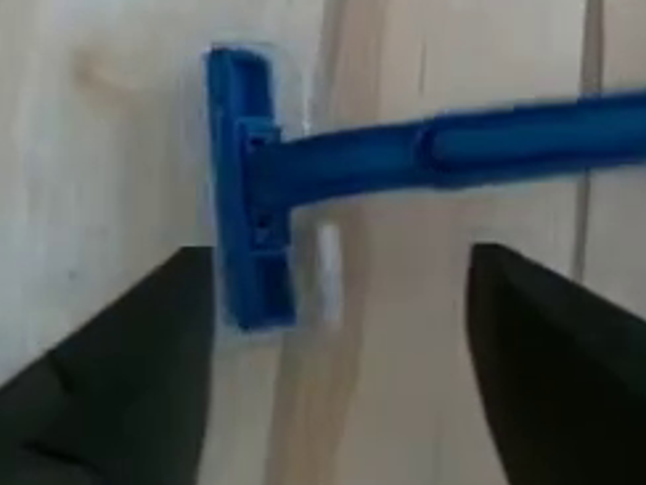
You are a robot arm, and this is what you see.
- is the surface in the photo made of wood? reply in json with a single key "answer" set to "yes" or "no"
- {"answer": "yes"}
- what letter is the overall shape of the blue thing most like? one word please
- t
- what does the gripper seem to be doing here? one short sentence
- it seems to be lining up to pick up a blue razor.
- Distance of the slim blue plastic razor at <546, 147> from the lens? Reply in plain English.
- It's about 10.7 cm away.
